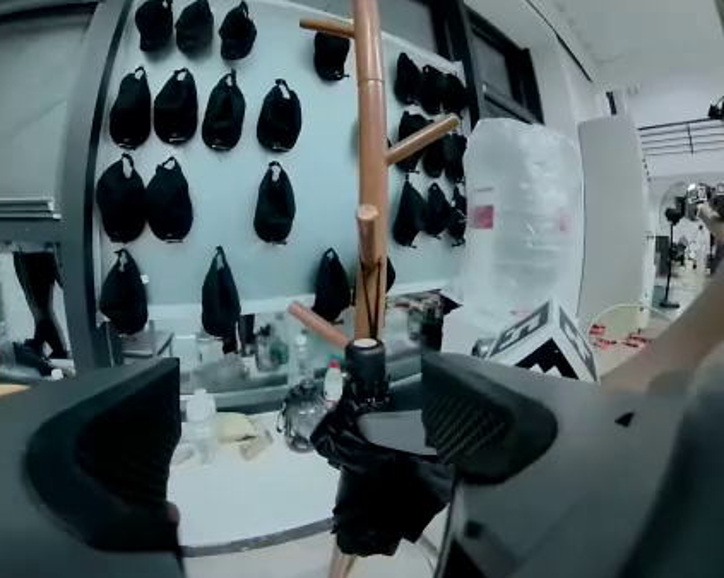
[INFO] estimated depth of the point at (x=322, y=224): 92 cm
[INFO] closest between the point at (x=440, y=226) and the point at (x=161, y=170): the point at (x=161, y=170)
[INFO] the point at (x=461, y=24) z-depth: 100 cm
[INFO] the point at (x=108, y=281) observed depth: 54 cm
